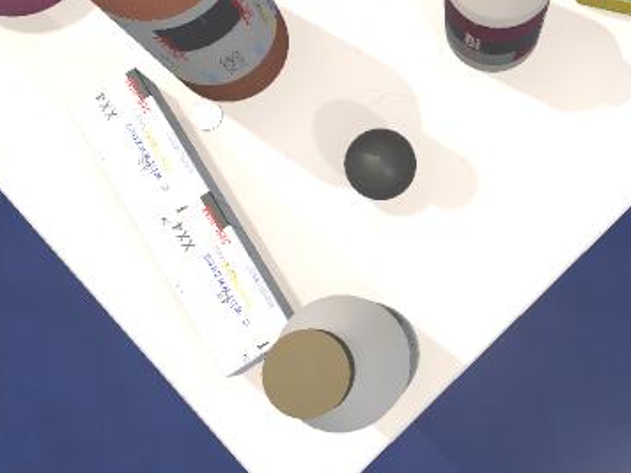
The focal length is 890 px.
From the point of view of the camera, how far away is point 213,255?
1.698 ft

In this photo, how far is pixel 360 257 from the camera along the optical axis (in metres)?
0.54

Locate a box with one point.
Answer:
(185, 220)

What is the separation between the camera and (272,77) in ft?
1.82

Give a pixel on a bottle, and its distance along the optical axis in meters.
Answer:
(328, 367), 0.308 meters

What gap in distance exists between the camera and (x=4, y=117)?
58.7 centimetres

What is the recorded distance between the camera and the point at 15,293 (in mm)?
1399

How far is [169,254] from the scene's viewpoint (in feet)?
1.71

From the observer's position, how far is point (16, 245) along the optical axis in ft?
4.61

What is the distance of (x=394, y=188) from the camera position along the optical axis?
1.679ft
